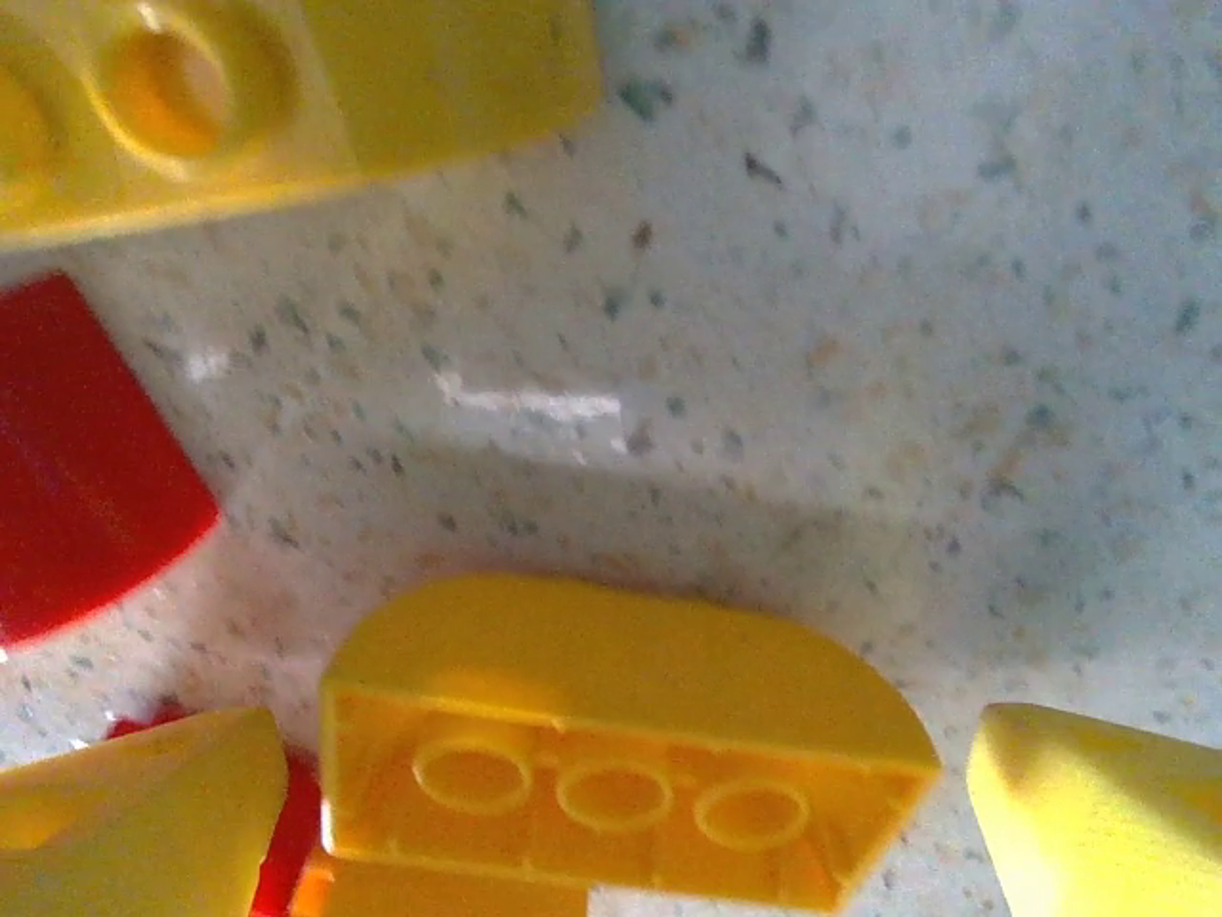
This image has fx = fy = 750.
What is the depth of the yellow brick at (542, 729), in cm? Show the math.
Physical span ≈ 6.3 cm
Endpoints: (322, 703), (936, 776)
Apparent span = √((936 − 322)² + (776 − 703)²) = 618 px
Depth = focal length × physical span / apparent span = 750 × 6.3 / 618 = 7.6 cm
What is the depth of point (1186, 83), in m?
0.062
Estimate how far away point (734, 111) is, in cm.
6.4
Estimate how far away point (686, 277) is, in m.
0.072
